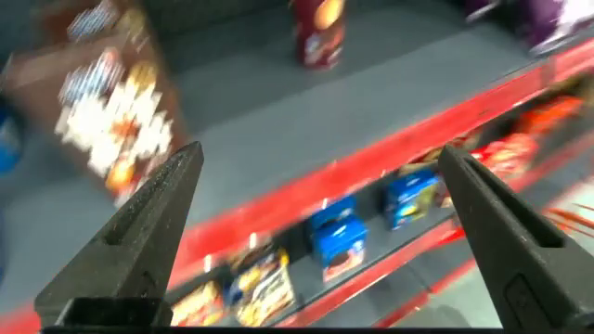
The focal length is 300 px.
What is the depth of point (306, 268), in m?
0.647
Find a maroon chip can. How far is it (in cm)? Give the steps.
Position in the image: (322, 46)
Edges: (296, 34), (343, 34)
Size in the image = 343 - 296 = 47 px
Actual size ≈ 6.5 cm
Depth = focal length × actual size / size in the image = 300 × 6.5 / 47 = 41.5 cm
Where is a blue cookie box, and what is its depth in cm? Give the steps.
Position in the image: (405, 188)
Edges: (389, 219), (423, 169)
Size in the image = √((423 - 389)² + (219 - 169)²) = 60 px
Actual size ≈ 13.1 cm
Depth = focal length × actual size / size in the image = 300 × 13.1 / 60 = 65.5 cm
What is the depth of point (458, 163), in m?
0.112
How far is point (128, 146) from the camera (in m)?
0.265
